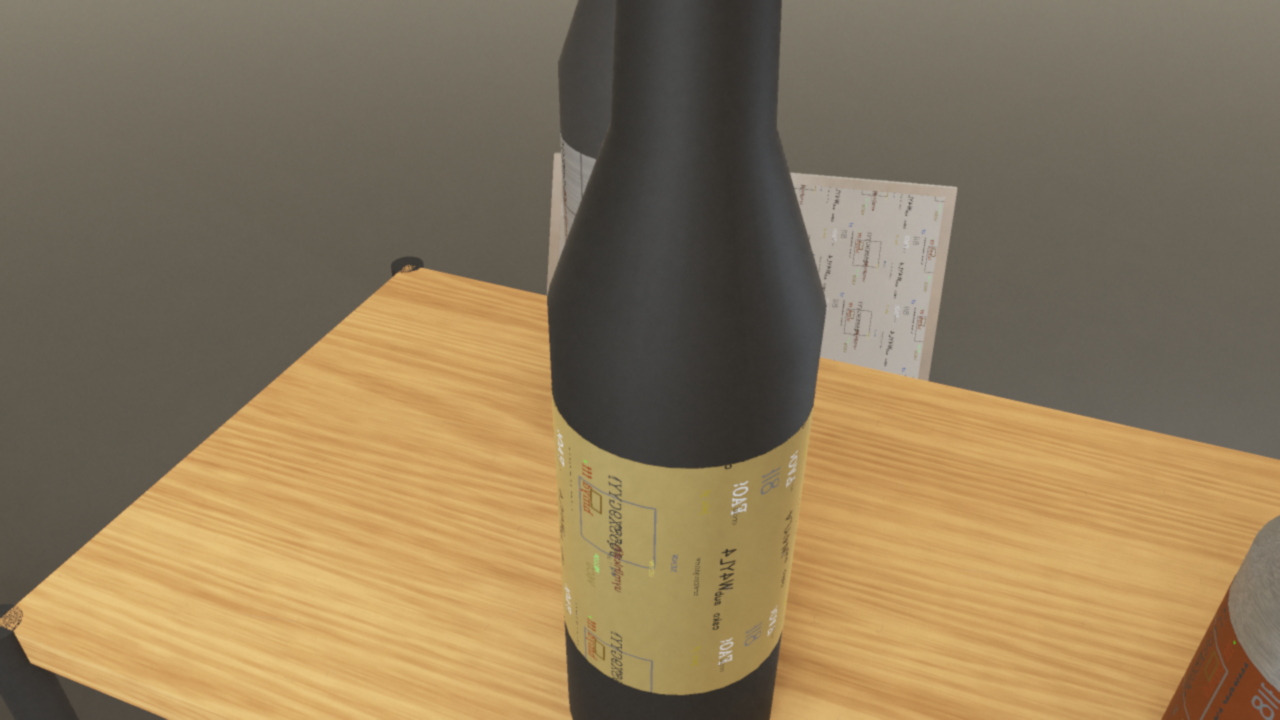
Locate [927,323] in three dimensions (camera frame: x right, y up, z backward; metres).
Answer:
(0.246, 0.031, -0.865)

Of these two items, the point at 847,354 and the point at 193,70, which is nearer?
the point at 847,354

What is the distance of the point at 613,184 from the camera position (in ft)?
0.63

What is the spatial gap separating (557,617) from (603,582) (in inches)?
3.62

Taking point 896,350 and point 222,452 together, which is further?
point 896,350

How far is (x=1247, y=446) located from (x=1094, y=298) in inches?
9.71

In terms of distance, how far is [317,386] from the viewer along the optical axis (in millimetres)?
417

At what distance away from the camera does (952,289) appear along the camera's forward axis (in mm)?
1098

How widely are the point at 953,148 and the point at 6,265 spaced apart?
1.19 meters

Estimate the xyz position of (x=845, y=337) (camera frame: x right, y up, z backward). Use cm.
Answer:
(17.9, 2.0, -87.9)

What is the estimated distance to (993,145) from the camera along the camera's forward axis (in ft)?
4.62

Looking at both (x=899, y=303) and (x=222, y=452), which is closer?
(x=222, y=452)

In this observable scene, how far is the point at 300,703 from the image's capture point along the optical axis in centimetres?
29.4

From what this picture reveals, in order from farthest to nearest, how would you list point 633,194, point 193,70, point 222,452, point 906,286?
1. point 193,70
2. point 906,286
3. point 222,452
4. point 633,194

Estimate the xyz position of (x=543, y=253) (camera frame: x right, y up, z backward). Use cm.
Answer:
(-11.0, 12.2, -115.5)

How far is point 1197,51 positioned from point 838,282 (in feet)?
4.12

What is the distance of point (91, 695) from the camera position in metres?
0.67

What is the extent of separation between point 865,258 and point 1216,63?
119.9 centimetres

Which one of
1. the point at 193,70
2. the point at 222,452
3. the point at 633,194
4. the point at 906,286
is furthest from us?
the point at 193,70

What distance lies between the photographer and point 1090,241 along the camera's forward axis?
46.76 inches

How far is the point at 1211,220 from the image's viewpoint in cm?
123.3

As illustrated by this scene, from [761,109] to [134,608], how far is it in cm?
26.2

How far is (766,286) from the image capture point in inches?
7.60
